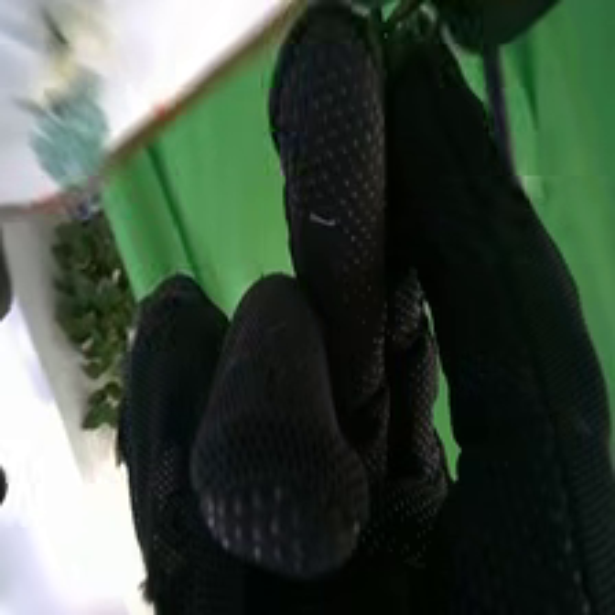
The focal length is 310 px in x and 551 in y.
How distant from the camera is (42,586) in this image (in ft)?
8.277

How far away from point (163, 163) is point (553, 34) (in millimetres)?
1431

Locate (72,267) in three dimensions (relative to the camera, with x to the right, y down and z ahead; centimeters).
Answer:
(-195.6, -17.4, 252.8)

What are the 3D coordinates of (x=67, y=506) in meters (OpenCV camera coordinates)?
(-1.952, 0.909, 2.465)

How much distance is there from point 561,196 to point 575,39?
0.291 m

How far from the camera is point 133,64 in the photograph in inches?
8.96

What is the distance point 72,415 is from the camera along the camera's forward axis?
2489mm

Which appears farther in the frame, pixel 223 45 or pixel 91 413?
pixel 91 413

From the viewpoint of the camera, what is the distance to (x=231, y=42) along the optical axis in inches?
11.34

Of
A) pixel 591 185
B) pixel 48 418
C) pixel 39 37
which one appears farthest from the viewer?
pixel 48 418

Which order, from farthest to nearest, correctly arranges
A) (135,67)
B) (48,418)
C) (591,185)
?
(48,418) > (591,185) > (135,67)

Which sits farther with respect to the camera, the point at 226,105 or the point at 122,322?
the point at 122,322

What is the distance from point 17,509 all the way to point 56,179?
3.254m

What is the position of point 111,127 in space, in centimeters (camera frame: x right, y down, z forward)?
(-18.0, -9.1, 27.8)

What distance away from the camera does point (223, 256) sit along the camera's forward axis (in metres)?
1.281

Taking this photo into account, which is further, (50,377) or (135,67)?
(50,377)

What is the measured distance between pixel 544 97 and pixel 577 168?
19.4 centimetres

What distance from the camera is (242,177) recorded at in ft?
3.952

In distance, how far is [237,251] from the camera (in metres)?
1.270

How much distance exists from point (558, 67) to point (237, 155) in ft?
3.744

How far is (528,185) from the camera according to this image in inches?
43.98

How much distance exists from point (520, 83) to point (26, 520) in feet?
11.770

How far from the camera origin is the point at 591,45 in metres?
1.032
